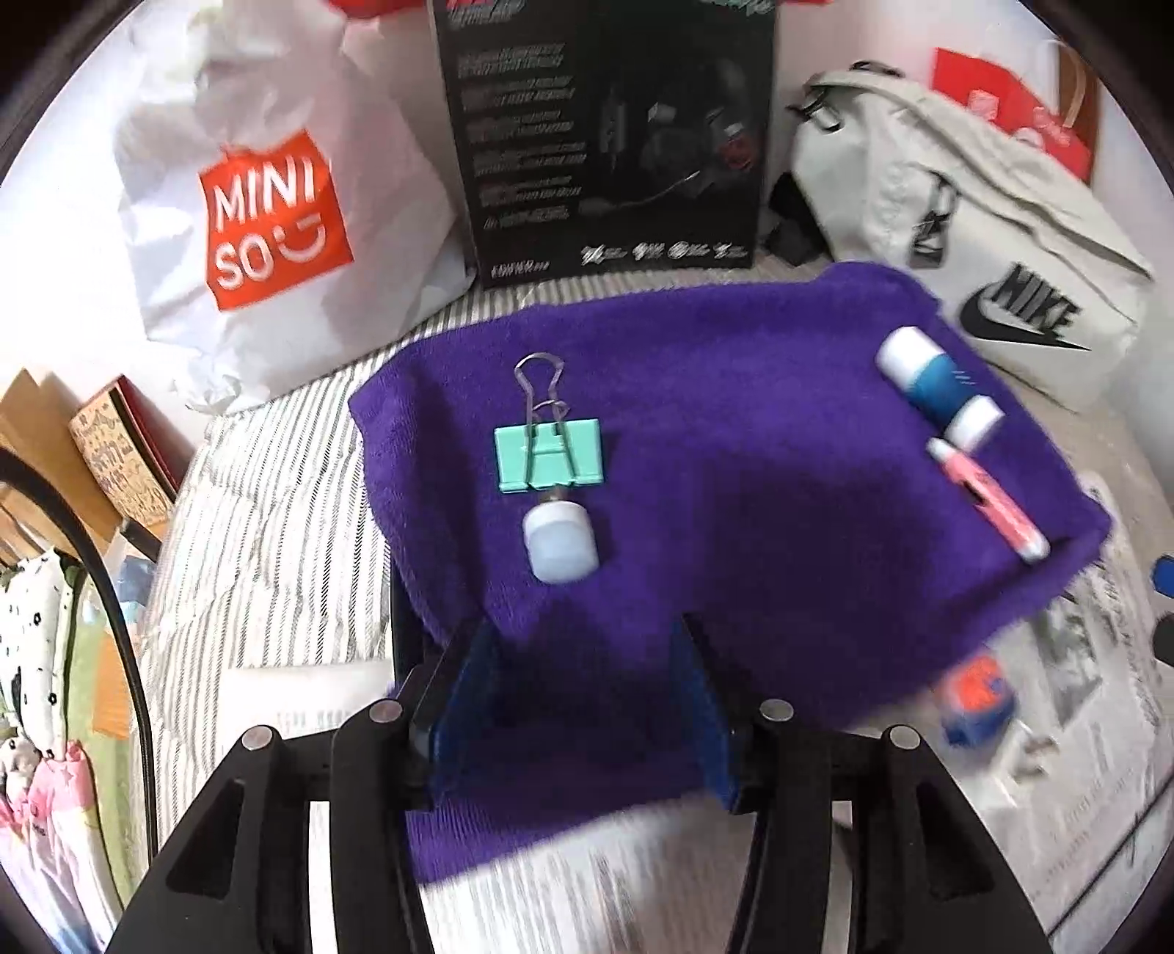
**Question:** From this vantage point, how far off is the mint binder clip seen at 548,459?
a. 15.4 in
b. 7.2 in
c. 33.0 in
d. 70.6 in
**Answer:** b

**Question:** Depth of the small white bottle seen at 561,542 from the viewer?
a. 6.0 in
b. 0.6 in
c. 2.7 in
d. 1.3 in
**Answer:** a

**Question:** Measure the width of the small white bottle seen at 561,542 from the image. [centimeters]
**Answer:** 2.4 cm

